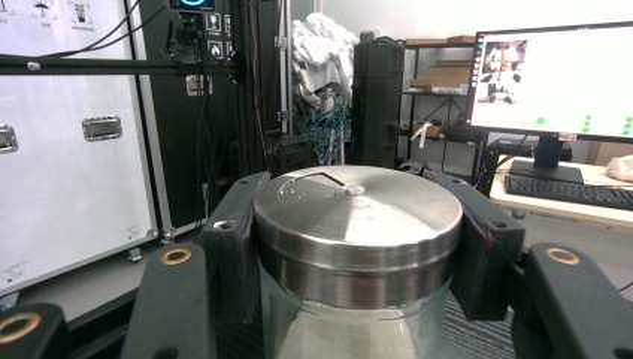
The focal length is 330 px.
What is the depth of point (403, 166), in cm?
297.1
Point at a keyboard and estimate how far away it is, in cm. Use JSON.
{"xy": [603, 196], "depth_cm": 95.7}
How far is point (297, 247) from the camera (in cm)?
6.8
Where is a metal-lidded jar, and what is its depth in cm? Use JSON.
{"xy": [357, 225], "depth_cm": 7.1}
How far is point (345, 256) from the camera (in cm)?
6.5
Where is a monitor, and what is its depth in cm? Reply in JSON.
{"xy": [550, 89], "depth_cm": 109.0}
